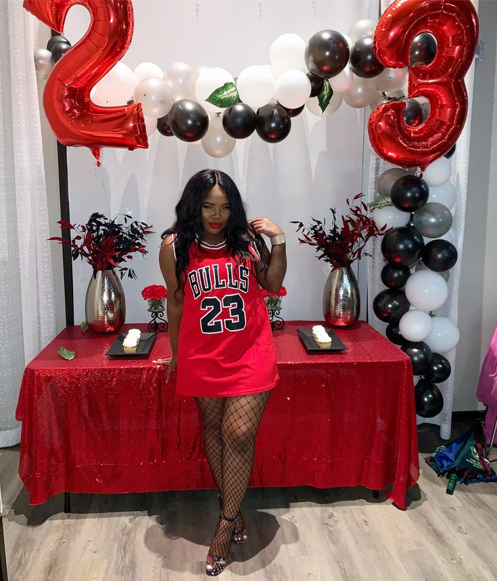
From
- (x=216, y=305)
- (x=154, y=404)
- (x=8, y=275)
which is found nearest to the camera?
(x=216, y=305)

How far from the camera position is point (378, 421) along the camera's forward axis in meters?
2.27

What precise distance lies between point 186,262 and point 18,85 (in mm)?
1371

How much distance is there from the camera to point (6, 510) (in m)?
2.26

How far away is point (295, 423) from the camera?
89.1 inches

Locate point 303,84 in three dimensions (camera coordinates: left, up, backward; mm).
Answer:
(-233, 876, -2191)

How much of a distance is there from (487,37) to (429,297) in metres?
1.51

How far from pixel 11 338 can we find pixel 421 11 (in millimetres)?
2434

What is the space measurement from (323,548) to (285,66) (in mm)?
2034

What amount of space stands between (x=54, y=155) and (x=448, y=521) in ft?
8.56

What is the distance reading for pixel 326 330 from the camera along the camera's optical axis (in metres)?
2.57

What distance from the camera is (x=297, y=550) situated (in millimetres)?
2027

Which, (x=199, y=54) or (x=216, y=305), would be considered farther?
(x=199, y=54)

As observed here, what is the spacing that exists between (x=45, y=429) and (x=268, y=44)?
2.17 m

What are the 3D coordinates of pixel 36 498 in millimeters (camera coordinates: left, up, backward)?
(895, -878, -2182)

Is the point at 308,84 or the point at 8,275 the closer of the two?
the point at 308,84

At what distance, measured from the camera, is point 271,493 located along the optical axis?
243 cm

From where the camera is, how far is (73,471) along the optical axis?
2.22 m

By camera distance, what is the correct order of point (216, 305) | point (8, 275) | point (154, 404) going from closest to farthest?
point (216, 305) < point (154, 404) < point (8, 275)

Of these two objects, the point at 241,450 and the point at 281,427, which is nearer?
the point at 241,450

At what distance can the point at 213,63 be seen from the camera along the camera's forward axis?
269 centimetres

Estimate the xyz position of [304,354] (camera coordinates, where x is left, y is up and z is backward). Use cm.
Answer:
(-25, -28, -231)

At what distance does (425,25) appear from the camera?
2014 mm
